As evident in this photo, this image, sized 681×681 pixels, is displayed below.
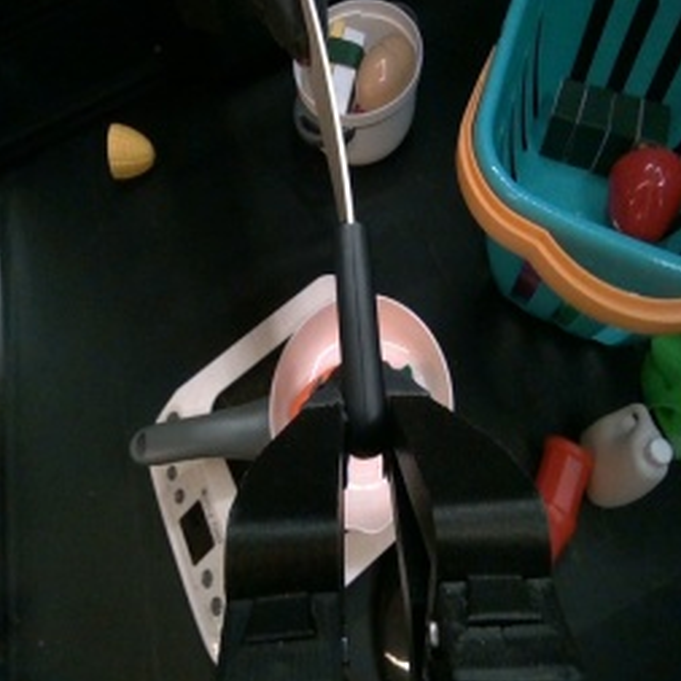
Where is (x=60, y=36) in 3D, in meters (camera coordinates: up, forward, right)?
(0.274, 0.501, -0.336)

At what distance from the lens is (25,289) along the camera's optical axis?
1.263ft

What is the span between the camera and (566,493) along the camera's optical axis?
0.871 feet

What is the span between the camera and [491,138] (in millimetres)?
237

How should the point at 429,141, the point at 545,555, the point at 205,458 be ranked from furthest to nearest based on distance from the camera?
1. the point at 429,141
2. the point at 205,458
3. the point at 545,555

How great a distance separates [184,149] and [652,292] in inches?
15.97

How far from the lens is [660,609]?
0.254 m

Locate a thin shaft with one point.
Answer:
(340, 133)

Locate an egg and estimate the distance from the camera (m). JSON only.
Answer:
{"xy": [367, 79], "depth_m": 0.355}

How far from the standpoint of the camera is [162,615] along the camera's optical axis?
27.7 centimetres

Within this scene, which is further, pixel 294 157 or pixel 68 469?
pixel 294 157

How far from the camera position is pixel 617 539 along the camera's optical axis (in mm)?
270

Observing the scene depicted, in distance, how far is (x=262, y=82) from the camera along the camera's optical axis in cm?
45.3

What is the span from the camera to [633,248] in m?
0.203

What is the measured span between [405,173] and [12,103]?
0.441m

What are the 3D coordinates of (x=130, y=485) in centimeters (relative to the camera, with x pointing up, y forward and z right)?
(-8.0, 31.1, -15.5)

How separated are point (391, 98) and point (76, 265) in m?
0.307

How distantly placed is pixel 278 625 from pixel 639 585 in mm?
285

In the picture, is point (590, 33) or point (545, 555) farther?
point (590, 33)
